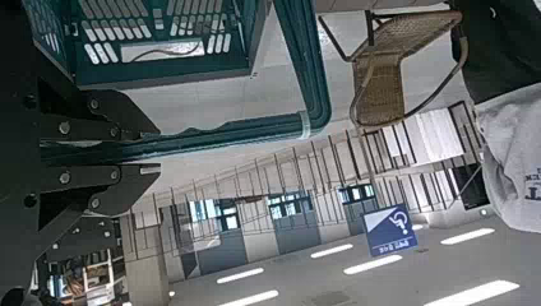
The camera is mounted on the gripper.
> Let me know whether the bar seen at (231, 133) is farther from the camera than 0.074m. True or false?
true
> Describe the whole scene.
The photo shows an indoor public space seen upside down, with a dark green slotted crate and a thick teal bar near the camera. A woven brown chair stands on the pale floor, with a long railing and windows behind it. Dark mechanical parts fill the left side, and grey and black fabric shows at the right edge.
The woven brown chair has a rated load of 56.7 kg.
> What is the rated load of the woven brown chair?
The woven brown chair's rated load is 56.7 kg.
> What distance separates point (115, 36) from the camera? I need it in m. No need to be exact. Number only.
0.3
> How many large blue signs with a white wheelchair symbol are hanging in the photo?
There is one large blue sign with a wheelchair symbol.
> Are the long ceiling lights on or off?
The long ceiling lights are on.
